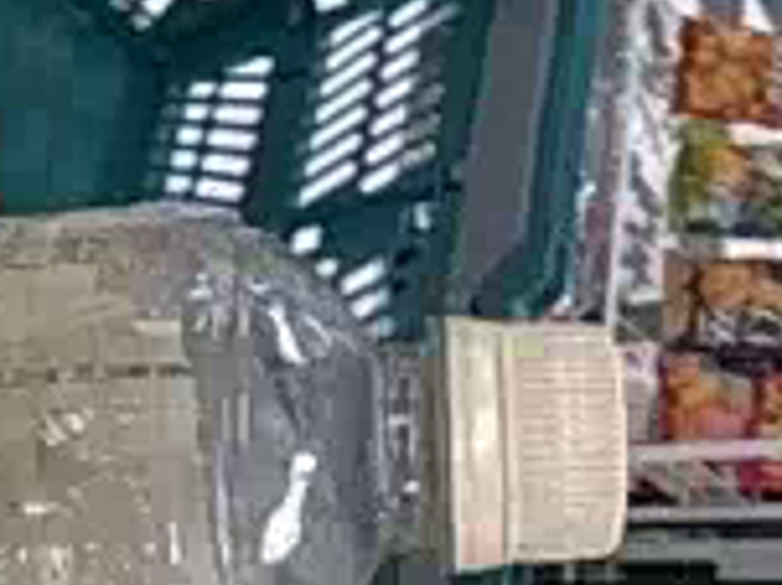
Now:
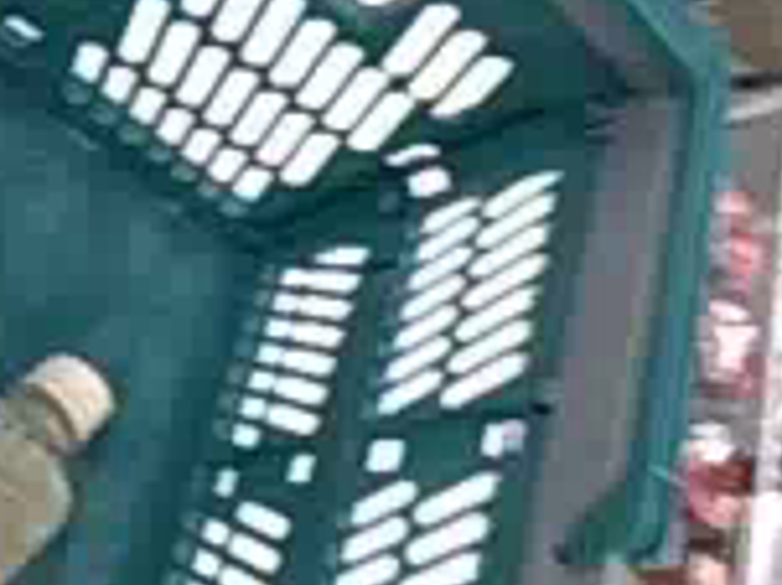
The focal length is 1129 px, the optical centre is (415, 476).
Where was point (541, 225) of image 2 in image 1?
[444, 29]
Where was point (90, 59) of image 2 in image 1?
out of view
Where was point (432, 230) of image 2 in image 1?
[338, 41]
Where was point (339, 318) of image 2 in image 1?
[251, 123]
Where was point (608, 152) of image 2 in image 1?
out of view
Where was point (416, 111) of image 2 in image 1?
out of view
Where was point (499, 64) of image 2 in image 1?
out of view
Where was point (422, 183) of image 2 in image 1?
out of view
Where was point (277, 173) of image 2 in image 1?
out of view
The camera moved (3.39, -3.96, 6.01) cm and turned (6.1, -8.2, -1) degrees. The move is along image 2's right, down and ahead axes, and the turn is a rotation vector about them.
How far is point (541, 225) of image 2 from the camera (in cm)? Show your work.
Same point in image 1: (444, 29)
Lens distortion: small
With the camera's turn undone = (444, 29) rotated by (-6.1, 8.2, 1) degrees = (610, 160)
Parallax in x = 610 − 541 = 69 px
Pixels from centre = 610 − 415 = 195 px
Depth = (focal length × move right − pixels from centre × move ahead) ÷ parallax = (1129 × 3.39 − 195 × 6.01) ÷ 69 = (3827.31 − 1171.95) ÷ 69 = 2655.36 ÷ 69 = 38.5 cm
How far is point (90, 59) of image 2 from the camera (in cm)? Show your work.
Same point in image 1: out of view, so can't triangulate
Estimated depth ≈ 43.1 cm
